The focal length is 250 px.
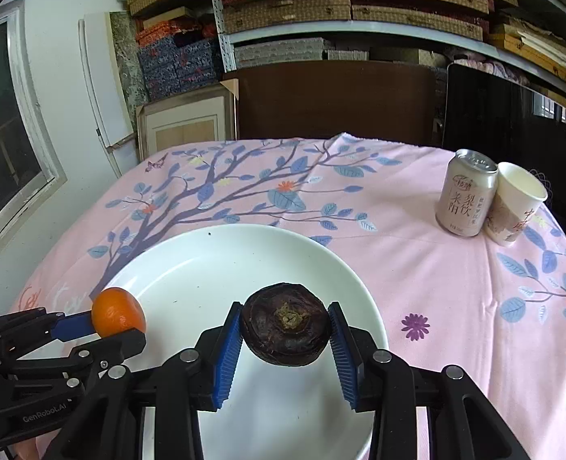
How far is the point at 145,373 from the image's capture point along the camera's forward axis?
6.2cm

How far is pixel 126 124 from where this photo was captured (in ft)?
3.760

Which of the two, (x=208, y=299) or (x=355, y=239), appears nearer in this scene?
(x=208, y=299)

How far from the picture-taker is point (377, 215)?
284mm

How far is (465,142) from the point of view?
0.711 meters

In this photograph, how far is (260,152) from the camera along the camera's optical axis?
0.443m

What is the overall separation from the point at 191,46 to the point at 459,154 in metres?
1.313

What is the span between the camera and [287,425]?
12.8cm

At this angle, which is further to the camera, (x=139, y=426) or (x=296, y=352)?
(x=296, y=352)

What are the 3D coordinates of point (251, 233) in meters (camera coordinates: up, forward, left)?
(-0.004, 0.240, 0.030)

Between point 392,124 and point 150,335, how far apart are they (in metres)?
1.014

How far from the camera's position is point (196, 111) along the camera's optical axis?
104.1 cm

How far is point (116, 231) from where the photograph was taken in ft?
1.096

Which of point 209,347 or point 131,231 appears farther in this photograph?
point 131,231

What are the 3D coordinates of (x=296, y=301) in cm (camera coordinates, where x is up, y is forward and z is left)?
(-3.2, 10.8, -0.6)

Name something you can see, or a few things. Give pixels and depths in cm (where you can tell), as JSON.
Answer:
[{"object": "paper cup", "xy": [515, 205]}, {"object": "pink patterned tablecloth", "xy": [448, 274], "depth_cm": 20.7}, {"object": "dark brown-purple fruit", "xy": [287, 328], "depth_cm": 9.7}, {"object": "orange", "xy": [119, 312], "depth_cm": 12.9}, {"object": "pink drink can", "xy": [466, 192], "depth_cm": 21.0}]

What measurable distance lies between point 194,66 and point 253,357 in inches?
53.16

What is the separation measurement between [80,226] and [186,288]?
326mm
